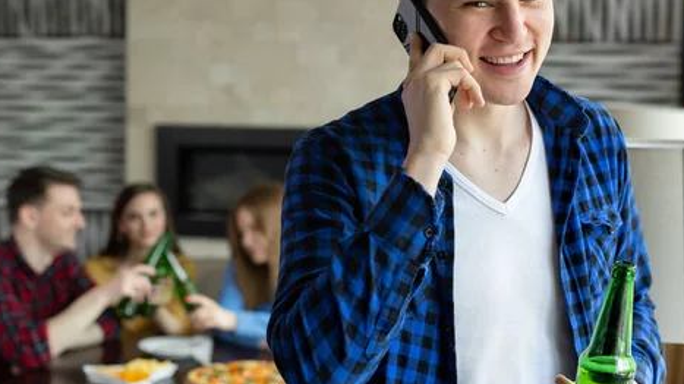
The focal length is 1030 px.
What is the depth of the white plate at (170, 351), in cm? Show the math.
Endpoints: (137, 348), (213, 348)
Real span ≈ 21.6 cm
Apparent span = 213 - 137 = 76 px
Distance from the camera = focal length * real span / apparent span = 1030 * 21.6 / 76 = 292.7 cm
